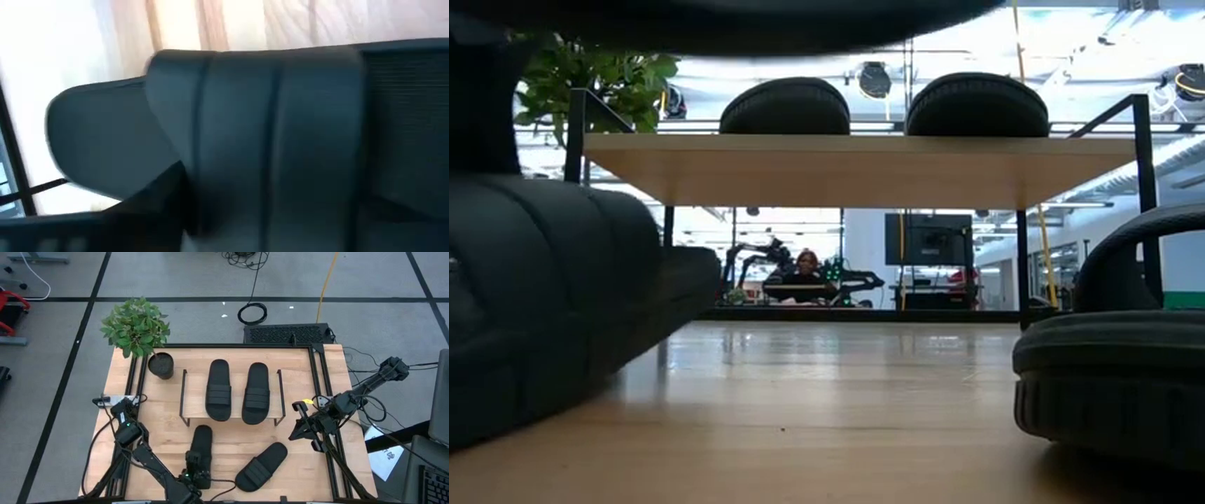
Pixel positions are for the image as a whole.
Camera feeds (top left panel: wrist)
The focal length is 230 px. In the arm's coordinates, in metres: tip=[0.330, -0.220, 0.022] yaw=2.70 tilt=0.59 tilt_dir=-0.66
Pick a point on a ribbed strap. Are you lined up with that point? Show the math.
Ribbed strap: at (273, 133)
Going straight down, the gripper lands at: (247, 167)
Error right in the picture ≈ 0.022 m
Error up in the picture ≈ 0.025 m
Picture right, in the arm's axes = (cos(yaw), sin(yaw)) = (cos(2.70), sin(2.70)) = (-0.904, 0.427)
Picture up, in the arm's axes = (-sin(yaw), cos(yaw)) = (-0.427, -0.904)
Move = error right × picture right + error up × picture up = 0.022 × (-0.904, 0.427) + 0.025 × (-0.427, -0.904) = (-0.031, -0.013) m
Goal = tip + move = (0.330, -0.220) + (-0.031, -0.013) = (0.299, -0.233) m
Length of the move = √((-0.031)² + (-0.013)²) = 0.034 m
Lined up (within 0.02 m)? 0.034 ≥ 0.02, so no
